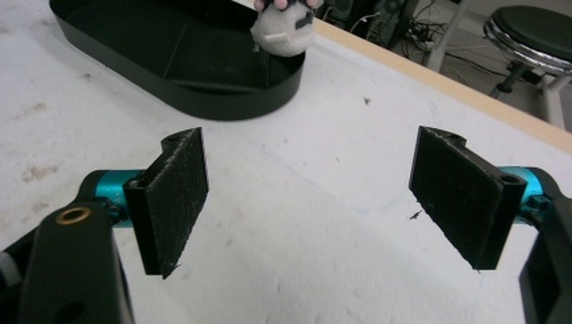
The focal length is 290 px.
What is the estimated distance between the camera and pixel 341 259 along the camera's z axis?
19.3 centimetres

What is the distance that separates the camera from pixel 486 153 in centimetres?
27.4

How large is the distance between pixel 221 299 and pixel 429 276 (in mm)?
134

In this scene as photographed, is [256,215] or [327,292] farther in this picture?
[256,215]

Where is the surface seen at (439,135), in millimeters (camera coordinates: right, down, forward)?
(51, -9, 97)

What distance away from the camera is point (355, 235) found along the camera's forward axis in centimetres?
20.5

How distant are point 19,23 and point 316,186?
1.229 ft

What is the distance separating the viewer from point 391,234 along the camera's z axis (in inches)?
8.21

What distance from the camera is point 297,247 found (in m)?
0.20

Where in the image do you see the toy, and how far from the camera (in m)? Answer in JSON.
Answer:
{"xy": [283, 31], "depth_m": 0.256}

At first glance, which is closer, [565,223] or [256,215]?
[565,223]

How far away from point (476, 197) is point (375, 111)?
229 millimetres

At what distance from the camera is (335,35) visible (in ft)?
1.32

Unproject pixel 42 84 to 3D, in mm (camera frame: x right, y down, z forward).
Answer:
(-223, -71, 266)

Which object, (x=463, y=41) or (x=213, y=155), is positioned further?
(x=463, y=41)

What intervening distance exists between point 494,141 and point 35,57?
0.46m

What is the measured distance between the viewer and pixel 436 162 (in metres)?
0.10

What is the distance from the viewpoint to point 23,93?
25.6cm
